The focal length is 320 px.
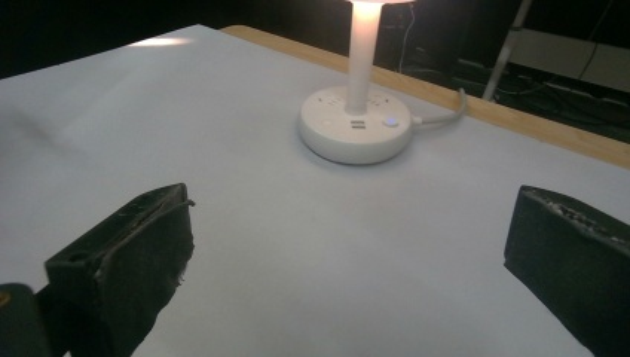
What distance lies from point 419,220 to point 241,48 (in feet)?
1.38

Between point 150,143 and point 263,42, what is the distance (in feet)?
1.17

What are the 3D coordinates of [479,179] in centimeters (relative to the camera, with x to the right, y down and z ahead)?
(15.7, 0.1, 30.7)

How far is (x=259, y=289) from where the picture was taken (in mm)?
218

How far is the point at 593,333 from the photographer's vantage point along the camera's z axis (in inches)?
2.57

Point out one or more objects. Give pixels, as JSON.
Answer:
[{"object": "pale cord", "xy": [447, 119]}]

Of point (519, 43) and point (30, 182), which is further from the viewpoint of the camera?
point (519, 43)

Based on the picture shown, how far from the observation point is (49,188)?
284 mm

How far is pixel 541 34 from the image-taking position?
1422 mm

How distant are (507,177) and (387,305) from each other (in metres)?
0.19

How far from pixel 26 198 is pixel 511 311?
38.7cm

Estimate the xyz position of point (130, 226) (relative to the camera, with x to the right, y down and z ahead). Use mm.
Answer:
(-38, 10, 66)

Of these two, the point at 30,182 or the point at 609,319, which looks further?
the point at 30,182

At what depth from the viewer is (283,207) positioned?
27.4 centimetres

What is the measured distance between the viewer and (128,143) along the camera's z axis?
334 millimetres

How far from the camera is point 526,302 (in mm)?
214

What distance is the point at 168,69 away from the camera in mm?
467

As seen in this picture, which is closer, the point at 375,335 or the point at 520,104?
the point at 375,335
